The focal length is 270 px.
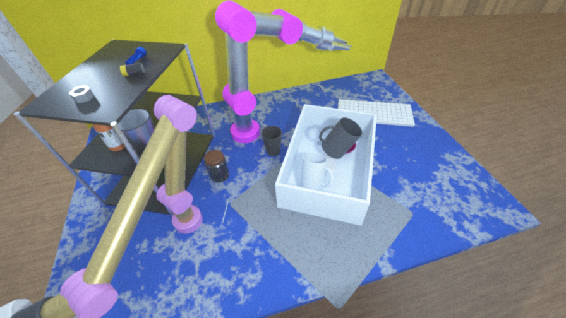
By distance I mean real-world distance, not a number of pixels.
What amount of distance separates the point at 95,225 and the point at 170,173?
38.2 cm

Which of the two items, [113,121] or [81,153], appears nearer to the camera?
[113,121]

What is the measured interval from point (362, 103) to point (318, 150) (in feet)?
1.09

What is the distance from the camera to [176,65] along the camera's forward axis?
3.557 feet

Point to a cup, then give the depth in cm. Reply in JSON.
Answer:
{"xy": [272, 143], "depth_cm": 95.2}

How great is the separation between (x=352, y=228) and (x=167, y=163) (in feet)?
1.78

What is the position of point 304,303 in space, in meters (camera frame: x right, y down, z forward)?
(0.055, 0.364, 0.693)

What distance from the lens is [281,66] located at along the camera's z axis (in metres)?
1.22

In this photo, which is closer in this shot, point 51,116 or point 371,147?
point 51,116

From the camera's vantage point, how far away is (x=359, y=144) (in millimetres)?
1034

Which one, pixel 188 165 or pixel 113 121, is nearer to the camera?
pixel 113 121

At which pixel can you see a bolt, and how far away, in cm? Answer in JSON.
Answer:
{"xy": [136, 56], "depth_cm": 74.2}

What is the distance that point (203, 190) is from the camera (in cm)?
92.2

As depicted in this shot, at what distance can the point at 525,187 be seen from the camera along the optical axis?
1.64 metres

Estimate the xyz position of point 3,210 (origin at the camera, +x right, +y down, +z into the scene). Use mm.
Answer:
(-1694, 312, 1666)

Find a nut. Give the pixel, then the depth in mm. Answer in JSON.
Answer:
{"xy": [81, 94], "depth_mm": 621}

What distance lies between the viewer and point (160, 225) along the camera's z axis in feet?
2.76

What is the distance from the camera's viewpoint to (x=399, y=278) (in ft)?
4.33

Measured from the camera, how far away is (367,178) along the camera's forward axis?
0.80 m

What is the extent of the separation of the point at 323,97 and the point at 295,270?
0.78 meters
